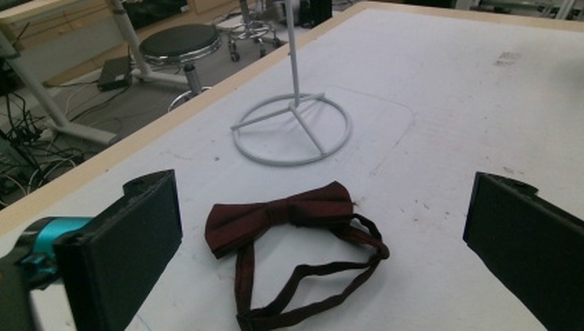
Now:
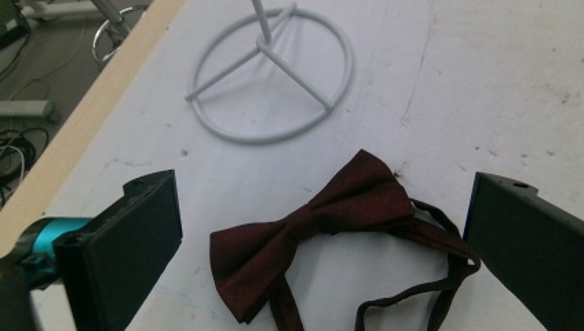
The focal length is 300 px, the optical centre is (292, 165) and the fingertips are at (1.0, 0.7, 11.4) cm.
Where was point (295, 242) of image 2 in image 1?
[269, 221]
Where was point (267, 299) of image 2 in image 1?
[236, 251]
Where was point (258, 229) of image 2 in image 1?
[247, 205]
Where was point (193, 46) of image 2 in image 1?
[248, 101]
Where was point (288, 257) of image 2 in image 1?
[261, 227]
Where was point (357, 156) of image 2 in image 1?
[330, 184]
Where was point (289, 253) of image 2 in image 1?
[263, 226]
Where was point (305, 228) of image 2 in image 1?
[279, 211]
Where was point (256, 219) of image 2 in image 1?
[248, 203]
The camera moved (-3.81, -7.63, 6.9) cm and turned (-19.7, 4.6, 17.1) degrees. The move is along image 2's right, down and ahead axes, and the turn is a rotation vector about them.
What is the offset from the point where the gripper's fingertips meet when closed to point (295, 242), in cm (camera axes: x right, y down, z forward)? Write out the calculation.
Same point in image 1: (269, 221)
Lens distortion: small
Without the rotation = (269, 221) rotated by (19.7, -4.6, -17.1) degrees = (247, 126)
Parallax in y = 126 - 242 = -116 px
Pixels from centre = 126 - 165 = -39 px
Depth = (focal length * move down - pixels from centre * move ahead) / parallax = (300 * (-7.63) - (-39) * 6.9) / (-116) = (-2289 - (-269.1)) / (-116) = -2019.9 / (-116) = 17.4 cm
Right of the camera = (x - centre x) * depth / focal length = (295 - 292) * 17.4 / 300 = 0.2 cm
Down from the camera = (y - centre y) * depth / focal length = (242 - 165) * 17.4 / 300 = 4.5 cm
Offset = (right, down, depth) - fingertips = (0.2, 4.5, 17.4) - (1.0, 0.7, 11.4) = (-0.8, 3.8, 6.0) cm
Is that point where the fingertips would close? no
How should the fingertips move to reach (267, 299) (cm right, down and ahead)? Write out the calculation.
Same point in image 1: (236, 251)
Lens distortion: small
Without the rotation = (236, 251) rotated by (19.7, -4.6, -17.1) degrees = (226, 163)
Parallax in y = 163 - 299 = -136 px
Pixels from centre = 163 - 165 = -2 px
Depth = (focal length * move down - pixels from centre * move ahead) / parallax = (300 * (-7.63) - (-2) * 6.9) / (-136) = (-2289 - (-13.8)) / (-136) = -2275.2 / (-136) = 16.7 cm
Right of the camera = (x - centre x) * depth / focal length = (267 - 292) * 16.7 / 300 = -1.4 cm
Down from the camera = (y - centre y) * depth / focal length = (299 - 165) * 16.7 / 300 = 7.5 cm
Offset = (right, down, depth) - fingertips = (-1.4, 7.5, 16.7) - (1.0, 0.7, 11.4) = (-2.4, 6.8, 5.3) cm
Is that point where the fingertips would close? no
